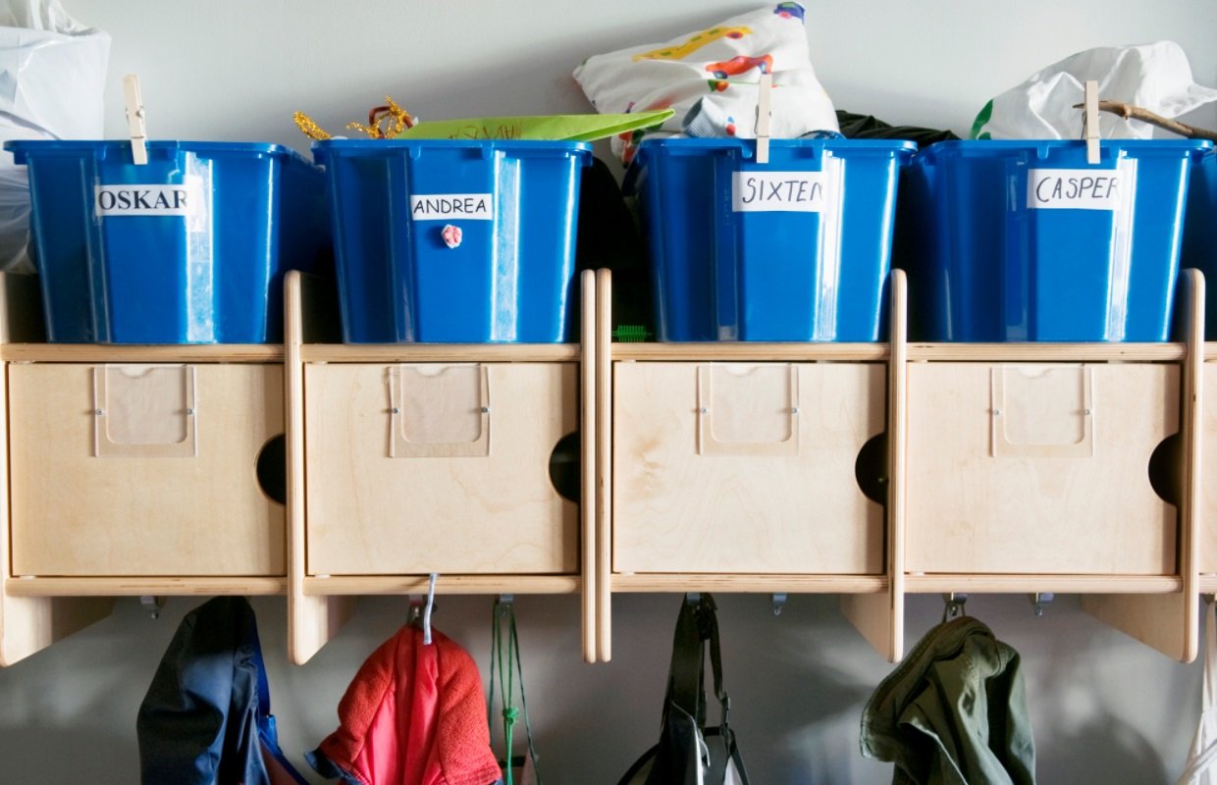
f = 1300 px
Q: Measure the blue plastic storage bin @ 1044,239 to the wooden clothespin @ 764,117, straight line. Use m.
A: 0.29
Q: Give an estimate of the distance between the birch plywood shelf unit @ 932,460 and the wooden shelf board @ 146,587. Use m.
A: 0.77
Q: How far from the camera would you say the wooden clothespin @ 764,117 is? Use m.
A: 1.20
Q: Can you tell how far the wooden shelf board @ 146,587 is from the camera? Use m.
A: 1.26
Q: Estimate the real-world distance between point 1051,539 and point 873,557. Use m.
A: 0.17
